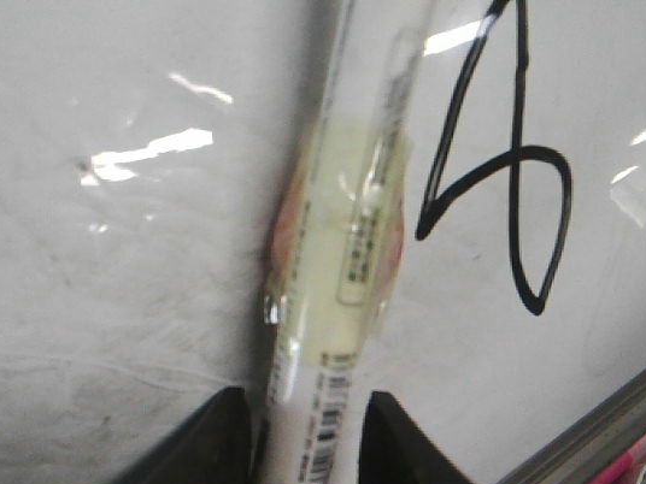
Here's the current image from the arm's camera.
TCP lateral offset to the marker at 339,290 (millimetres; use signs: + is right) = 6
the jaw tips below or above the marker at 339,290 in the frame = below
